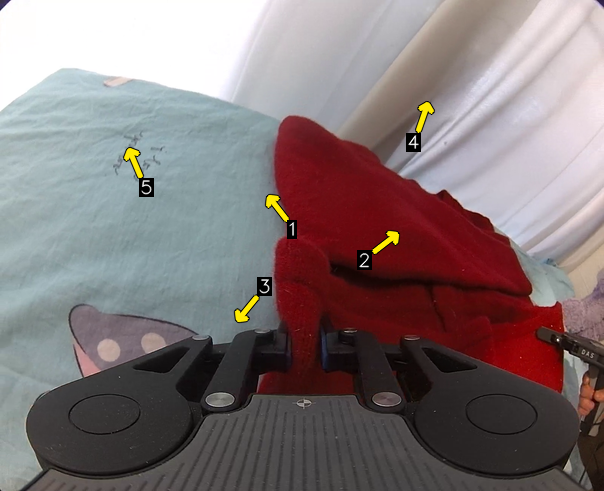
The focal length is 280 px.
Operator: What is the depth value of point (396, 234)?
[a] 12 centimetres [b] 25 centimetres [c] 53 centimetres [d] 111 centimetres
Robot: b
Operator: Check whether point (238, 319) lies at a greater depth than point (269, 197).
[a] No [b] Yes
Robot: a
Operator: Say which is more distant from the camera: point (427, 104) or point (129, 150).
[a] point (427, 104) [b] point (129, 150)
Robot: a
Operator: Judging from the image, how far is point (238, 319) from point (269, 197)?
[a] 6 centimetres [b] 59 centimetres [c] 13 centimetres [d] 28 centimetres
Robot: c
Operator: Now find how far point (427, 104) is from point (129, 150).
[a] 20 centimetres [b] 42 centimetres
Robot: b
